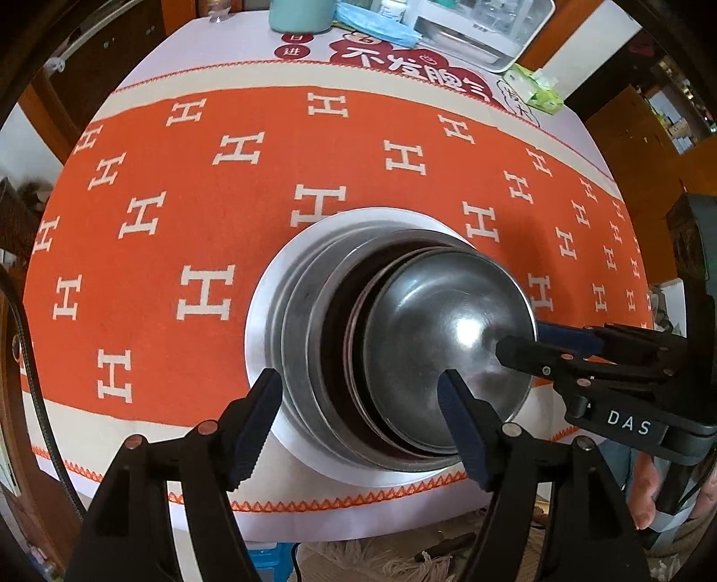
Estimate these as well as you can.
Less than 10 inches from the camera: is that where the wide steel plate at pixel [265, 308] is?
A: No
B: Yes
B
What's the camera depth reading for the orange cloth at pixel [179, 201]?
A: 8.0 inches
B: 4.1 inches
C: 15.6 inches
A
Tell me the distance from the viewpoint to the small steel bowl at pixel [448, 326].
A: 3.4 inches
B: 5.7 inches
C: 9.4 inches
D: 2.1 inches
B
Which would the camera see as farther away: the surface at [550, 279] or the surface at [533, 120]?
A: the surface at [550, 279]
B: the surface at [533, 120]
B
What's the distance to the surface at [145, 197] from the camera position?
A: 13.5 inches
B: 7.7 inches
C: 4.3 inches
B
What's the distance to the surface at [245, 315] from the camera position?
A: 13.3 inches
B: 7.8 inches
B
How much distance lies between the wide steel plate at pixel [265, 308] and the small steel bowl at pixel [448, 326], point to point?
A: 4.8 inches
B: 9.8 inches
A
